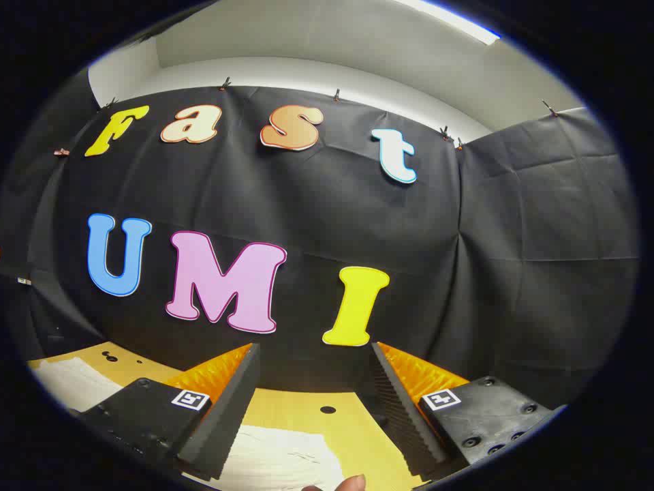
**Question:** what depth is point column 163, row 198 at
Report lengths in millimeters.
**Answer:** Its depth is about 514 millimeters.

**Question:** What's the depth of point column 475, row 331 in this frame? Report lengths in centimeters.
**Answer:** It's about 59 centimeters away.

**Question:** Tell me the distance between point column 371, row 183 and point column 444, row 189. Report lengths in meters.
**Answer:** Somewhere around 0.34 meters.

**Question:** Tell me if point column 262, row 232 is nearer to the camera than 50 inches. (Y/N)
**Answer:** Y

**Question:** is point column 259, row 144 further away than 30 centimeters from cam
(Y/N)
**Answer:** Y

